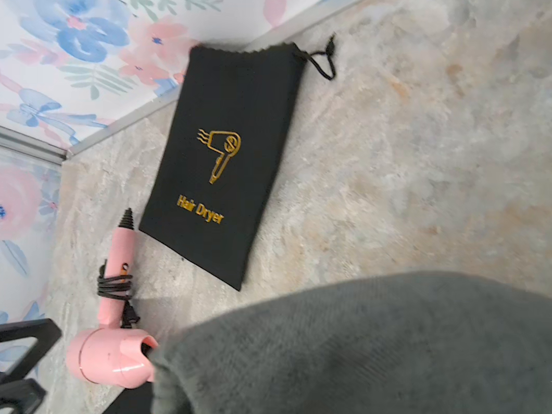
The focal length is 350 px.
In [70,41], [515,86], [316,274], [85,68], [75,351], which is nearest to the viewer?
[515,86]

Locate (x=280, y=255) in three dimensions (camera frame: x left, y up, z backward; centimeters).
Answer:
(-0.4, -4.9, -36.2)

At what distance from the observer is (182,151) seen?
0.474 metres

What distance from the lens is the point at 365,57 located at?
0.360 meters

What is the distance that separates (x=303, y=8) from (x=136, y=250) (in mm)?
371

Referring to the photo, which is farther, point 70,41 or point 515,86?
point 70,41

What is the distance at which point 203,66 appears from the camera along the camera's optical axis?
0.465 metres

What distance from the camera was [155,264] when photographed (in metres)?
0.480

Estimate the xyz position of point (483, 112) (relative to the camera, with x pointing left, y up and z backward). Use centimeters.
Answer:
(-16.1, 6.7, -28.6)

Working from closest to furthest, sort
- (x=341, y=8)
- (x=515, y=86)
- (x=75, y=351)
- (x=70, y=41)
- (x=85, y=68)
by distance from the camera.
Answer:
(x=515, y=86) < (x=341, y=8) < (x=75, y=351) < (x=70, y=41) < (x=85, y=68)

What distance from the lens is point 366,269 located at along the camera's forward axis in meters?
0.307

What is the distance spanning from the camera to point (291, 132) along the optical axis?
0.389m

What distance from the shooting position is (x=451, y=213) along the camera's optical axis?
28.0 centimetres

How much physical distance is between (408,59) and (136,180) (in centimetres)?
42.0

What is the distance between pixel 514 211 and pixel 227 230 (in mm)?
272

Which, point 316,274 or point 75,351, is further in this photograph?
point 75,351

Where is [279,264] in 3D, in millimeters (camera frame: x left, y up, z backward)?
(-3, -57, -361)

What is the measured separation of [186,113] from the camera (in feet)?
1.553

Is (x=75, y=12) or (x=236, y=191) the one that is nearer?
(x=236, y=191)

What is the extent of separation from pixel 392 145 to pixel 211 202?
22.0 cm

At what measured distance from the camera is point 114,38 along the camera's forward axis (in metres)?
0.491

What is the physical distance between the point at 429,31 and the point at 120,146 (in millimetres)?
498

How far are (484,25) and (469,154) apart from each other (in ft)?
0.330
